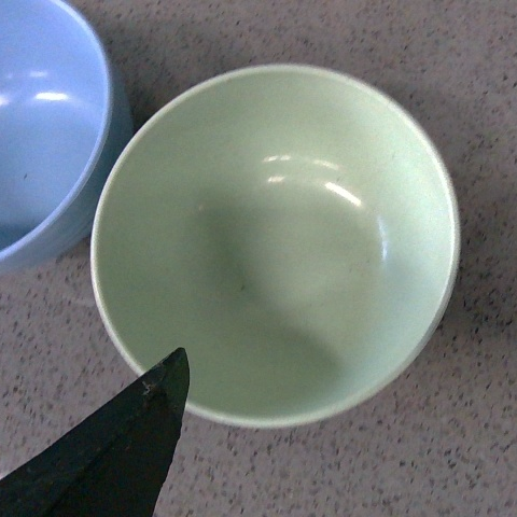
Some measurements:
Robot, how far forward along the gripper's pointing direction is the green bowl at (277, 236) from your fingertips? No need to be exact.
Looks like 11 cm.
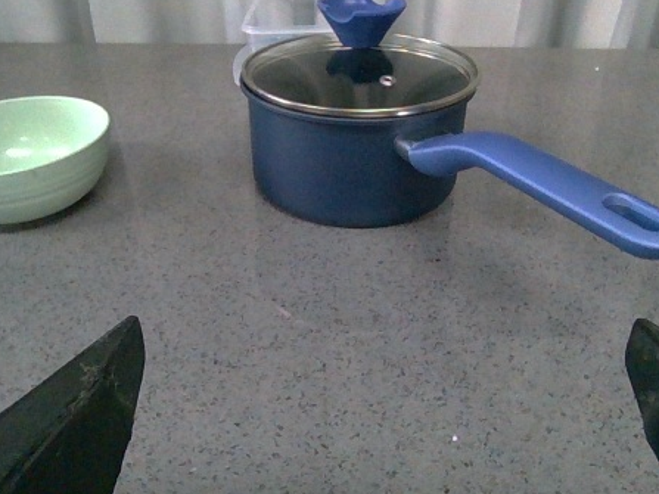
Robot, how far forward along the gripper's pointing direction is the long blue handle at (639, 227) from your fingertips? No need to be exact.
Looks like 13 cm.
